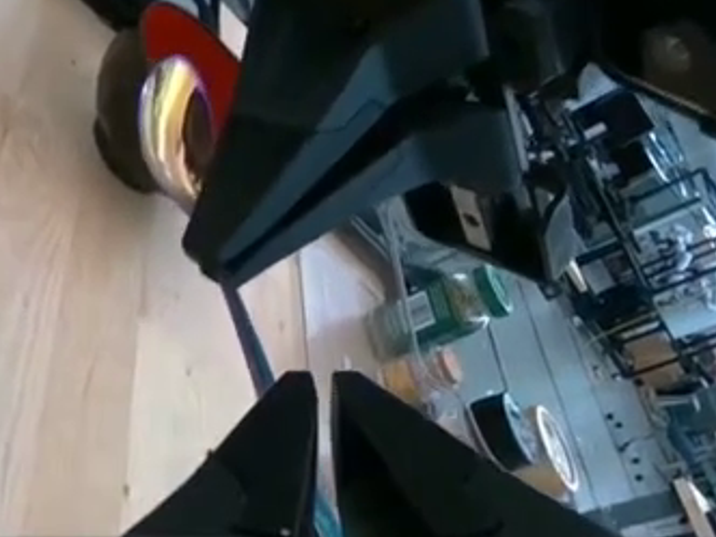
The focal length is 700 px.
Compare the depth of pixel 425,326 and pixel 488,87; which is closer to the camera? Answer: pixel 488,87
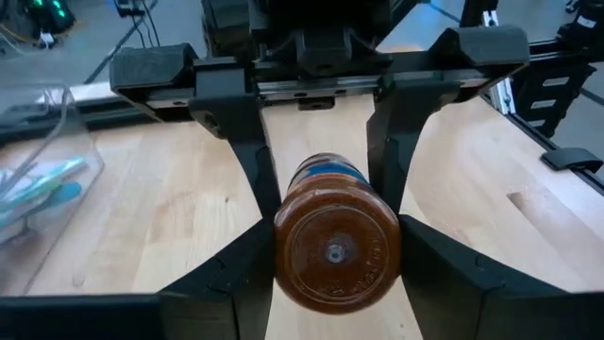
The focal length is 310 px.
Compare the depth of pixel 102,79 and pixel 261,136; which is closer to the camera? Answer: pixel 261,136
